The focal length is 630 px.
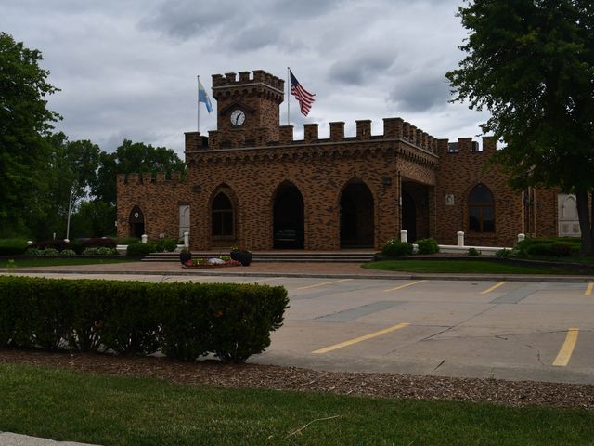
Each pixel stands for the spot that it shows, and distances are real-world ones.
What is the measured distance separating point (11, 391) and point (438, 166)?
3702 cm

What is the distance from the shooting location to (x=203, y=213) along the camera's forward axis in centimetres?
3944

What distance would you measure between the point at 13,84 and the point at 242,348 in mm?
35674

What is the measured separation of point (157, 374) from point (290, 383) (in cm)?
158

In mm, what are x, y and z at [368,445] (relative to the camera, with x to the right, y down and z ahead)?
(531, 1640, 4633)

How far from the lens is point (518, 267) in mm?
24500

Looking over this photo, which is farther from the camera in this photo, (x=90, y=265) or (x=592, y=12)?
(x=90, y=265)

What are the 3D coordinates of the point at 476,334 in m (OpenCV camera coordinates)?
(2.94, 1.81, 10.27)

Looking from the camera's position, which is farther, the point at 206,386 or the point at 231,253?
the point at 231,253

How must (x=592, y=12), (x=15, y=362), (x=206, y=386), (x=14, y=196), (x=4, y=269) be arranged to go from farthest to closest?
(x=14, y=196), (x=4, y=269), (x=592, y=12), (x=15, y=362), (x=206, y=386)

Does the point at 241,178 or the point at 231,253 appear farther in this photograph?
the point at 241,178

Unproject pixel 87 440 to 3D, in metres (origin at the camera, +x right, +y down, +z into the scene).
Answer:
(-1.63, 1.69, 4.89)

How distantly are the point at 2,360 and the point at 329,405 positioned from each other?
4.77 metres

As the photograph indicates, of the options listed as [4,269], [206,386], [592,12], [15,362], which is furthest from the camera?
[4,269]

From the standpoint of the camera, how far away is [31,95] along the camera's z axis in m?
38.4

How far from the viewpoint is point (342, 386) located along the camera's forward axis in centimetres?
652

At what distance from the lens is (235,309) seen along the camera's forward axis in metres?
7.50

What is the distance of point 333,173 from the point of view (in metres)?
35.7

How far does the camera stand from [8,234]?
71.2 meters

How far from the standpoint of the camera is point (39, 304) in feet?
28.0

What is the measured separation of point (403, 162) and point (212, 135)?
11977 mm

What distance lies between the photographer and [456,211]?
40.2 meters

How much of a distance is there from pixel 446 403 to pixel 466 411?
29 centimetres
